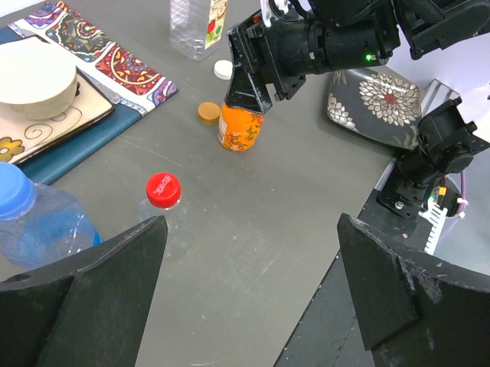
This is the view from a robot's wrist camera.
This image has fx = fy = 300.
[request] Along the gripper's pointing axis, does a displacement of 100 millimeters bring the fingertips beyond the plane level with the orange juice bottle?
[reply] No.
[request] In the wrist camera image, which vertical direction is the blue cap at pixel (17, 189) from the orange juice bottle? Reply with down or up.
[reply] down
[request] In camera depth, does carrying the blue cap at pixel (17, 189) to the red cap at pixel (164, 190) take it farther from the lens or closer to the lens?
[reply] farther
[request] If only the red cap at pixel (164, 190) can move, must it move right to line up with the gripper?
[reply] Yes.
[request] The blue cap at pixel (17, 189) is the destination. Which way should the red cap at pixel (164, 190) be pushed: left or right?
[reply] left
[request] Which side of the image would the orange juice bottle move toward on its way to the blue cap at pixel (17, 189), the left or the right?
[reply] left
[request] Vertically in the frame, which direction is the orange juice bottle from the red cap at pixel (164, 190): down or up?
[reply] up
